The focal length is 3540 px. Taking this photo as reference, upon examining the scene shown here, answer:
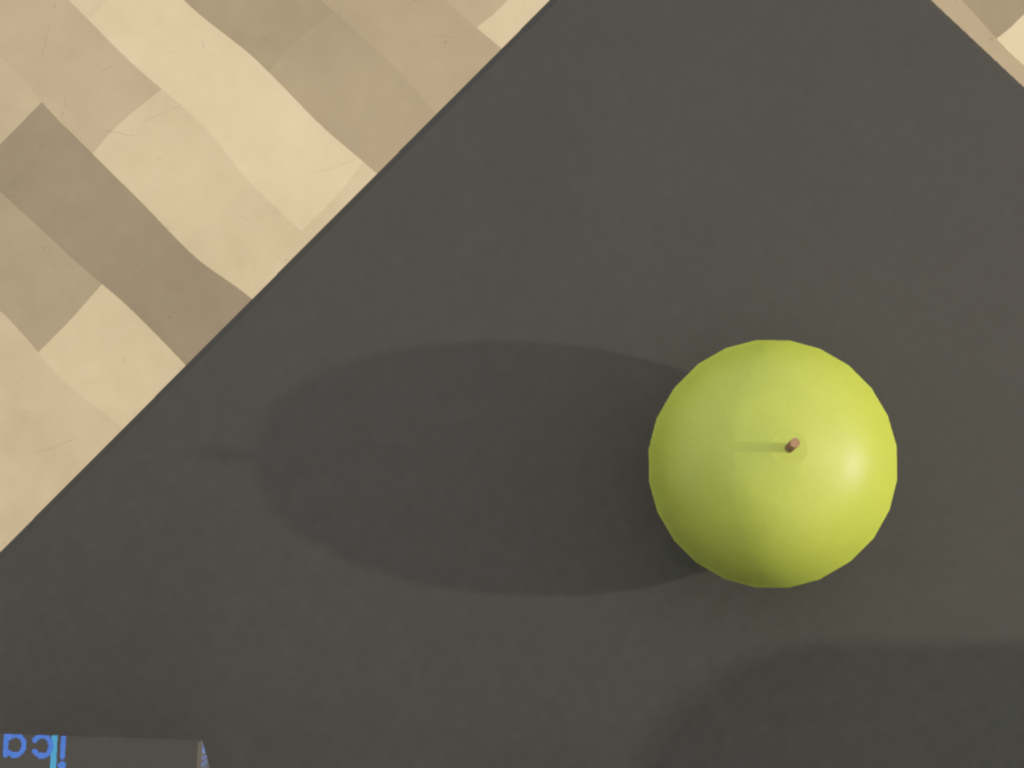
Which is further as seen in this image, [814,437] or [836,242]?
[836,242]

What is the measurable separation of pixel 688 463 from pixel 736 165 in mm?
106

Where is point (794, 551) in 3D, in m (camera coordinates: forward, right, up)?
(0.920, 0.073, -0.044)

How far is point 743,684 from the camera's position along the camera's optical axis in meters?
0.96

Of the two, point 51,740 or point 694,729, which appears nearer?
point 51,740

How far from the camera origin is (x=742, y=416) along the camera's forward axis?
917mm

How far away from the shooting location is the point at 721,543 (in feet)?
3.03

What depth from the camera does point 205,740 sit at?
95.2cm

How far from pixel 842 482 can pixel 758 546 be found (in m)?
0.03

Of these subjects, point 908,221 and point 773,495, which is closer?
point 773,495

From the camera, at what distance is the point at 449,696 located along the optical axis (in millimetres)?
959

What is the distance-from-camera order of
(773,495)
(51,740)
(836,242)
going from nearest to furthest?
(51,740) < (773,495) < (836,242)

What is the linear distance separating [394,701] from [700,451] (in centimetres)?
11.3

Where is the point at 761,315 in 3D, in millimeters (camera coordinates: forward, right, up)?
(981, 69, 19)

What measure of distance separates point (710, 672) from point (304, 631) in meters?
0.11

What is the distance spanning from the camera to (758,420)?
91.6 cm

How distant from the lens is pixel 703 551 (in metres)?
0.93

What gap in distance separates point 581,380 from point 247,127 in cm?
83.4

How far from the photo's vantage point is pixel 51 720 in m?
0.95

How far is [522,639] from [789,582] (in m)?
0.08

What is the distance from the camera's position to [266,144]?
1.78 meters

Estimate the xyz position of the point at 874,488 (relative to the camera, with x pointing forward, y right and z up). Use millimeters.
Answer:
(924, 95, -27)

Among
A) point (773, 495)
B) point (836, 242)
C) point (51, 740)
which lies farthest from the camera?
point (836, 242)
